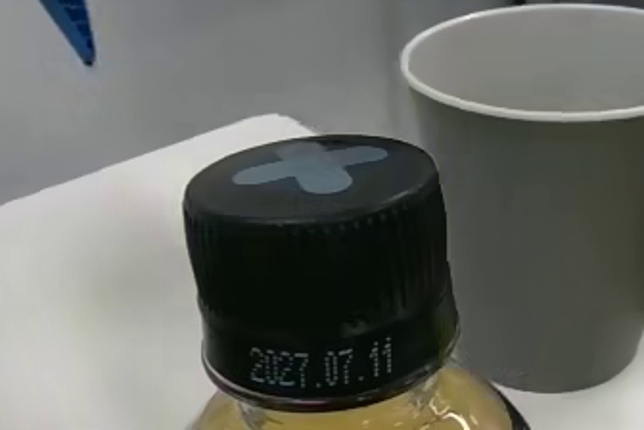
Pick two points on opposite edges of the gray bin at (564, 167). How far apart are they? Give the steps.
Physical size ≈ 27.5 cm
Edge pixels: (555, 3), (627, 363)
Size in pixels = √((627 − 555)² + (363 − 3)²) = 367 px
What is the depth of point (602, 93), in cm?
57.5
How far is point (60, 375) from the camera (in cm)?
62.5
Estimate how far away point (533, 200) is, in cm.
45.1
